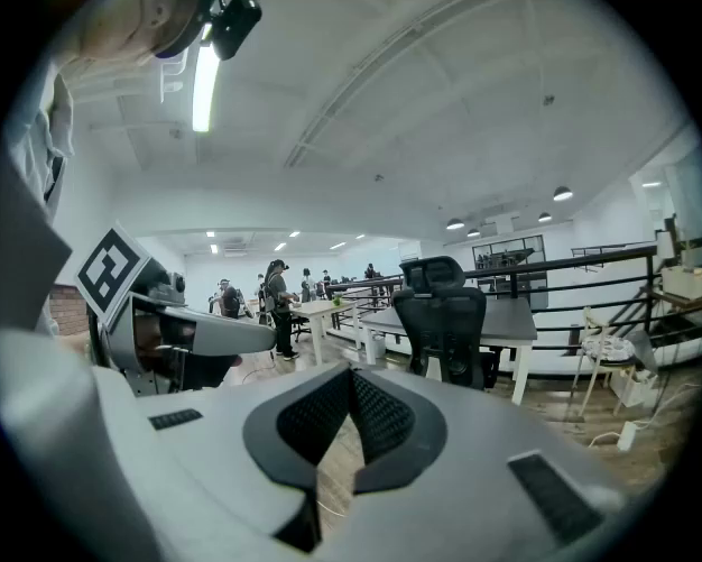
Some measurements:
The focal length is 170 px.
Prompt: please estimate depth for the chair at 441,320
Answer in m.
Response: 0.78 metres

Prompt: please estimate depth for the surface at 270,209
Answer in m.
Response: 2.57 metres

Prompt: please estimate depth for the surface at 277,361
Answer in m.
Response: 2.30 metres

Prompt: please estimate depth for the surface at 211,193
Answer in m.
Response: 2.01 metres

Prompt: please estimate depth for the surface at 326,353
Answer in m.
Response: 2.46 metres

